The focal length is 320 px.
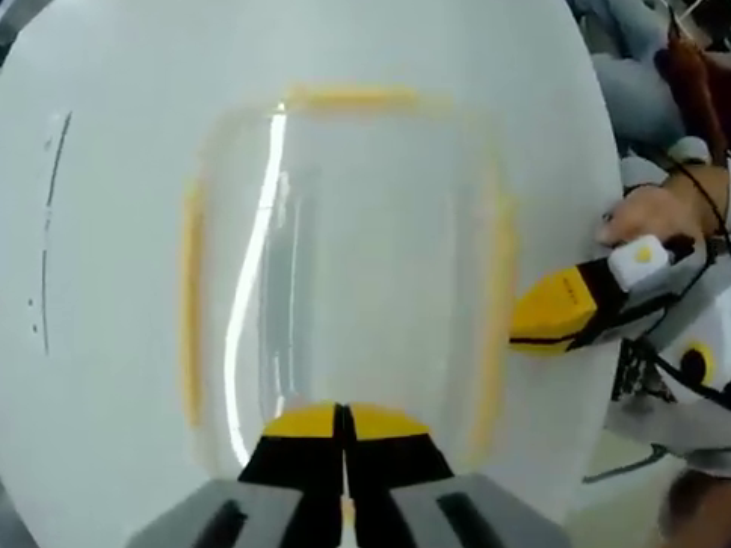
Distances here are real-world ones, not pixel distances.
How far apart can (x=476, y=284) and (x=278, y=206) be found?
0.14 meters

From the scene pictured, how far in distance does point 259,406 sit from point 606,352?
0.27 meters

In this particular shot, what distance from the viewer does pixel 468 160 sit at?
19.9 cm

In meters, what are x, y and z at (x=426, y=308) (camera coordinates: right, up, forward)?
(0.039, -0.022, 0.202)

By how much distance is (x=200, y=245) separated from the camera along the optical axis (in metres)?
0.21

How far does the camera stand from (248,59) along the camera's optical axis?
208mm

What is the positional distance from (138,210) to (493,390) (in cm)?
30.9

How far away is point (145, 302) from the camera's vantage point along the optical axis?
214mm

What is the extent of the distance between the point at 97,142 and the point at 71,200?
68mm

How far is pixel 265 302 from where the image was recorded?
20.8cm

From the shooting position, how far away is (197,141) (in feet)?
0.69

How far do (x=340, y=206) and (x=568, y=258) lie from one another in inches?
6.54

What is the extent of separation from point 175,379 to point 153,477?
5.31 inches

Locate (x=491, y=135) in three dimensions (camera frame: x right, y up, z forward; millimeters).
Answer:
(91, 96, 198)

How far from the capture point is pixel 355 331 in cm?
20.4

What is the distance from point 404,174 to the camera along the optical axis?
0.663 ft

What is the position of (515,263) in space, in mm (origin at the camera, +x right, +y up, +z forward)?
(101, 6, 198)

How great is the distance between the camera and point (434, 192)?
0.659ft
